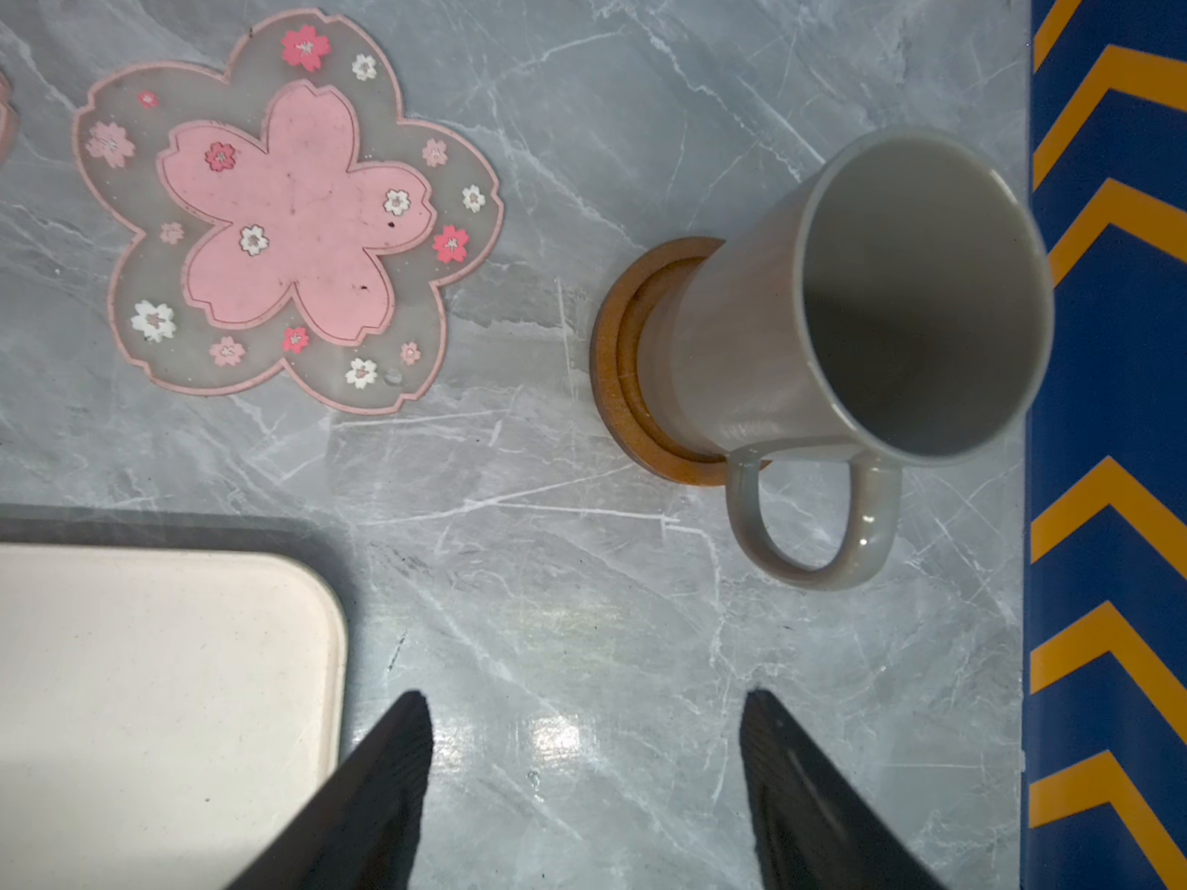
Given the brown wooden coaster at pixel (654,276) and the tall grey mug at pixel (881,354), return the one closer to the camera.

That would be the tall grey mug.

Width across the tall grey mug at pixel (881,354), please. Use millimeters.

Close to 77 mm.

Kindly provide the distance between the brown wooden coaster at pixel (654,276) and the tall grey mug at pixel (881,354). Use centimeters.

Just about 9.7 cm.

